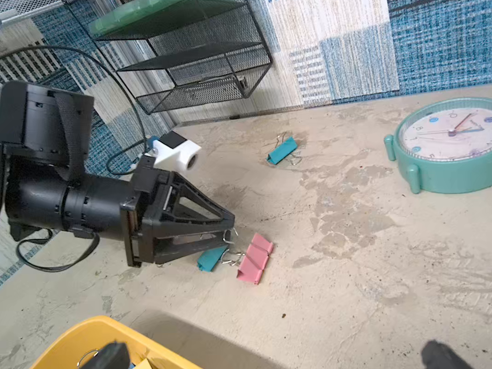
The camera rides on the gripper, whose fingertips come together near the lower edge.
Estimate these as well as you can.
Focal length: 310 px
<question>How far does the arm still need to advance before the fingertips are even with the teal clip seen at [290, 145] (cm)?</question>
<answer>The teal clip seen at [290, 145] is 43.6 cm ahead.</answer>
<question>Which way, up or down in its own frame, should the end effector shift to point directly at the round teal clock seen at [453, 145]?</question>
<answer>In the gripper frame, the vertical direction toward the round teal clock seen at [453, 145] is down.</answer>
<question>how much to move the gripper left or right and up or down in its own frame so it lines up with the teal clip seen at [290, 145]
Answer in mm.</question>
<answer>In the gripper's frame, pointing the fingers straight at the teal clip seen at [290, 145] calls for a shift of 23 mm right and 89 mm down.</answer>
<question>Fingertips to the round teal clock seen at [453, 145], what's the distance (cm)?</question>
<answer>The fingertips are 32.5 cm from the round teal clock seen at [453, 145].</answer>
